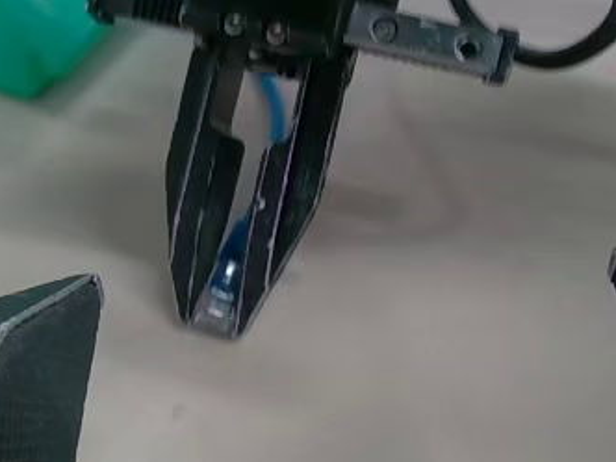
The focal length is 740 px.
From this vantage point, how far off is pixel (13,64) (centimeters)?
Looks like 24.4 centimeters.

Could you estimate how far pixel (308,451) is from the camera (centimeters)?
Somewhere near 16.4 centimeters.

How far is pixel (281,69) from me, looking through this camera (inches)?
Estimated at 7.1 inches.

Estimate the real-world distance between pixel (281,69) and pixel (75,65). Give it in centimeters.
12.9 centimeters or so.

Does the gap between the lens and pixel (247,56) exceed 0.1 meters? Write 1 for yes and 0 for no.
1

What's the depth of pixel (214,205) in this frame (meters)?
Roughly 0.191 meters.

